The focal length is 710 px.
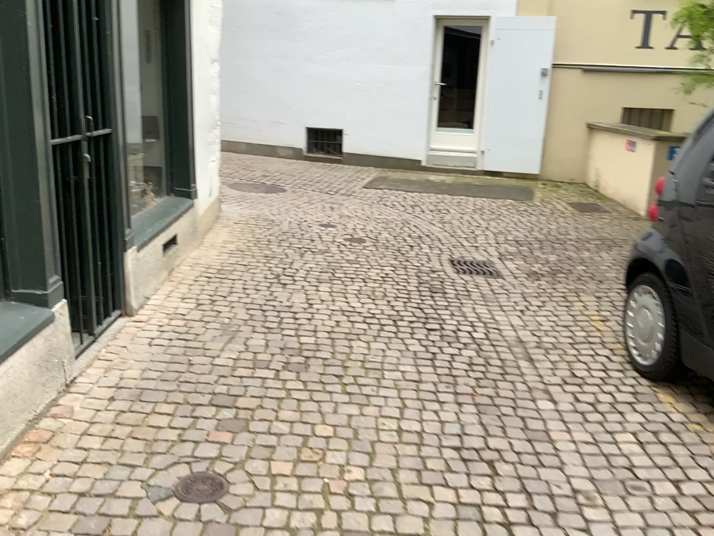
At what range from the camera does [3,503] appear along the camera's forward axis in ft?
7.77

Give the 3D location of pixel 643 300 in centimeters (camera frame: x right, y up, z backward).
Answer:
(152, -17, -378)

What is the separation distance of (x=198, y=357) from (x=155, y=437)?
0.87 metres

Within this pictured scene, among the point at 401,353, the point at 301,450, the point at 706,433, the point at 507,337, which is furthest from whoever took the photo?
the point at 507,337

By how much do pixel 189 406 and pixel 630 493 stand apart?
1.88 m

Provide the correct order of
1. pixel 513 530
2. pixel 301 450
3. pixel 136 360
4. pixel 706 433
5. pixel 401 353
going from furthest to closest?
1. pixel 401 353
2. pixel 136 360
3. pixel 706 433
4. pixel 301 450
5. pixel 513 530

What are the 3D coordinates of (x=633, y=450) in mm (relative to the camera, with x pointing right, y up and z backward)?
(1204, -794, -3100)

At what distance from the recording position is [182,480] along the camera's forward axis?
2.61 m

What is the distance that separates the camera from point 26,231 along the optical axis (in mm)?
2922

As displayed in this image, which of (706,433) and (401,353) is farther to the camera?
(401,353)

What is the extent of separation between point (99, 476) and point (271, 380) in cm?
111

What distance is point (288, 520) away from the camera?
2.42m

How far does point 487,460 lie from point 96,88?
2.52 metres

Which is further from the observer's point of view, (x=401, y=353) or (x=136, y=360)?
(x=401, y=353)

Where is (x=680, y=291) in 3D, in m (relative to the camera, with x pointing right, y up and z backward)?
(1.61, -0.11, -3.54)

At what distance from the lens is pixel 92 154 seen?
11.5ft

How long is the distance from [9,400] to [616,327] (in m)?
3.66

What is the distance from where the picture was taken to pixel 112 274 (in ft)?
12.5

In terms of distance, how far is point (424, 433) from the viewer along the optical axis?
3.13m

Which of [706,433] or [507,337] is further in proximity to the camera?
[507,337]

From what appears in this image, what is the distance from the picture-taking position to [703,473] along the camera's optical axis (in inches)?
116

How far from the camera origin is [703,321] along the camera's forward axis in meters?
3.38

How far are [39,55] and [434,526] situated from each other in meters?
2.36
